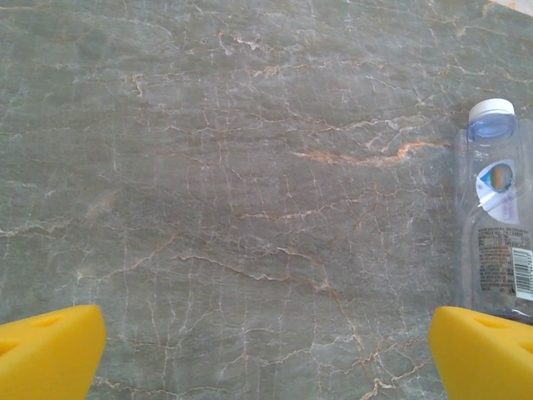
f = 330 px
Q: To point the jaws dead-on at the pale blue cap located at (491, 108), how much should they move horizontally and vertically in the gripper frame?
A: Pointing the fingers straight at the pale blue cap located at (491, 108) calls for a shift of 18.4 cm to the right and 2.4 cm up.
Q: tcp to the pale blue cap located at (491, 108) along the approach axis, how far
A: Along the tool axis, the pale blue cap located at (491, 108) sits beyond the tool tip by 20.7 cm.
